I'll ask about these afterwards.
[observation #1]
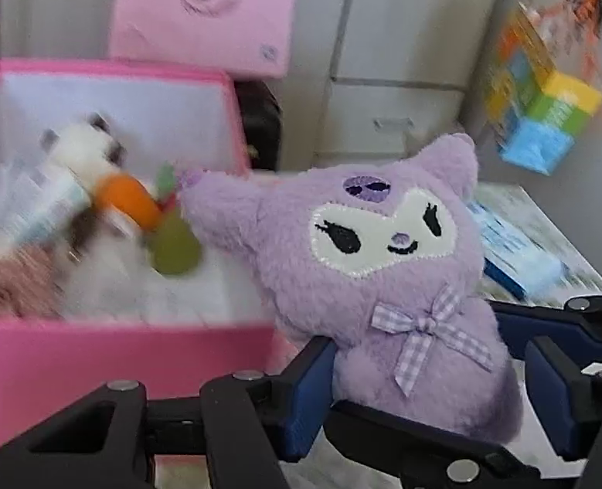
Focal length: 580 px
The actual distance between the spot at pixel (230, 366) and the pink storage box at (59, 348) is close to 8 cm.
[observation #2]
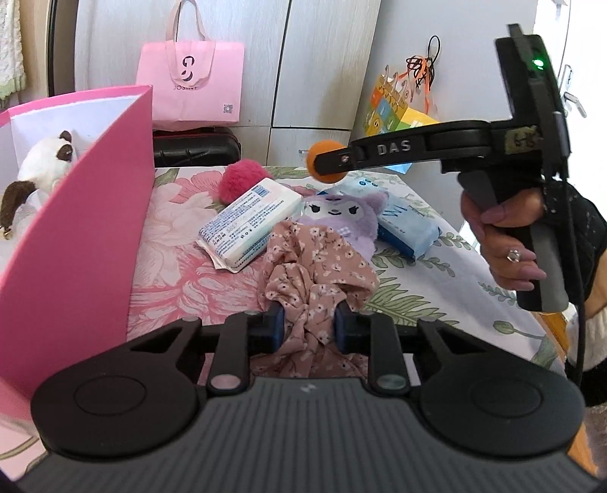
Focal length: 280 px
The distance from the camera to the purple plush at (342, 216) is 23 cm.
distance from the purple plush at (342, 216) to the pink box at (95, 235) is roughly 18 cm
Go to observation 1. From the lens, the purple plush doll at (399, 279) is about 16 cm away.
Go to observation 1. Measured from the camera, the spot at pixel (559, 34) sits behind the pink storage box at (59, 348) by 65 cm.
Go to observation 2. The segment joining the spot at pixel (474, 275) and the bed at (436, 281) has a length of 6 cm.
